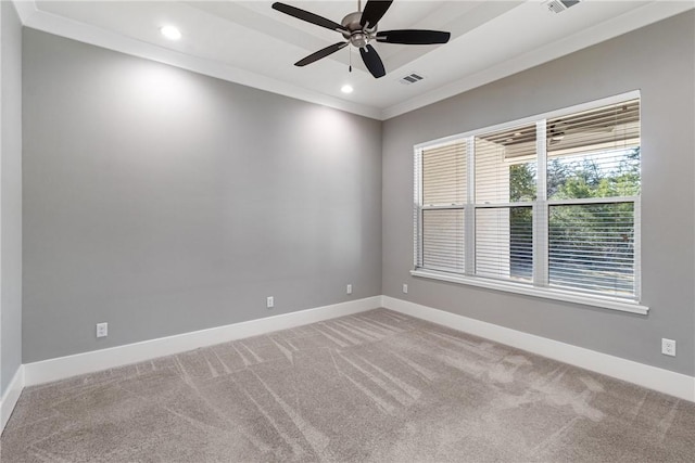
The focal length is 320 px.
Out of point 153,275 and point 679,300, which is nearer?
point 679,300

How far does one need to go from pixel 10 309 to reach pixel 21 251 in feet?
1.67

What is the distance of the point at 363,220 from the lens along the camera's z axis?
481 cm

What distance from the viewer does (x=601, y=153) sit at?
287 cm

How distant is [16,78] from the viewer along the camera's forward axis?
2.41m

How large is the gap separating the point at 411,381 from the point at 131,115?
3443 mm

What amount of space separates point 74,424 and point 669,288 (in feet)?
14.3

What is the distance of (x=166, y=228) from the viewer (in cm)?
318

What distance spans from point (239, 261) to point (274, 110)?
1.85m

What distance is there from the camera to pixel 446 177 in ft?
13.9

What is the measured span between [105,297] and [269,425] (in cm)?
196

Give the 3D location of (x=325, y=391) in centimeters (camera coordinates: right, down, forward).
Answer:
(-17, 126, 252)

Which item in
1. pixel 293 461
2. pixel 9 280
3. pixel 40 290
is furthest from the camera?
pixel 40 290

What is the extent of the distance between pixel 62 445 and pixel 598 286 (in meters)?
4.14

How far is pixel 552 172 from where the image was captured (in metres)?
3.20

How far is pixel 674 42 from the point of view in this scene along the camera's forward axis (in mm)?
2457

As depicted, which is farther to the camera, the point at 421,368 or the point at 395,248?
the point at 395,248

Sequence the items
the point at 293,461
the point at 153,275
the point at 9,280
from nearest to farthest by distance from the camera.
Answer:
the point at 293,461 < the point at 9,280 < the point at 153,275

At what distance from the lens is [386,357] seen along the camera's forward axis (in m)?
3.16

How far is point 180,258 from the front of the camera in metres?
3.27

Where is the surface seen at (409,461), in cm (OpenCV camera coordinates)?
(34, 127, 178)

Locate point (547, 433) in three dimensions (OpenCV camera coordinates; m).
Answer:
(1.26, 1.27, 2.02)

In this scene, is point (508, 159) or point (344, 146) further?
point (344, 146)
